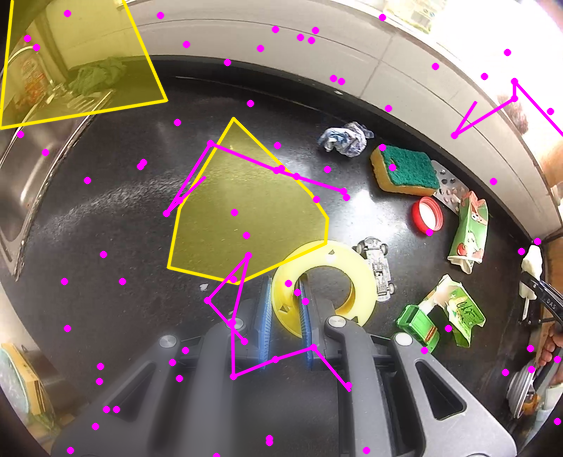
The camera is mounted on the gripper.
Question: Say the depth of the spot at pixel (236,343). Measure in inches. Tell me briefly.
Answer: Depth: 2.9 inches.

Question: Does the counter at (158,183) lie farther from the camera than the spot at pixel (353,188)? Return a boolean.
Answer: false

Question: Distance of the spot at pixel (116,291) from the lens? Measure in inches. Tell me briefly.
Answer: 6.9 inches from the camera.

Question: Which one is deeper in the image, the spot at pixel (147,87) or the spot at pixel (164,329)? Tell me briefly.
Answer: The spot at pixel (147,87), it's more distant.

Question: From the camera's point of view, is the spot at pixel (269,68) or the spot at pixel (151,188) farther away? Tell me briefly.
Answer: The spot at pixel (269,68) is the farther one.

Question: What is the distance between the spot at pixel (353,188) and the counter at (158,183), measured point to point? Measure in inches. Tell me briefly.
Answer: Around 9.4 inches.

